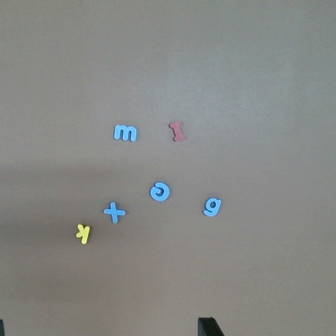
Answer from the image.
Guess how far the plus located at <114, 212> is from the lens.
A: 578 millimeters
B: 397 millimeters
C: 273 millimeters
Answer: A
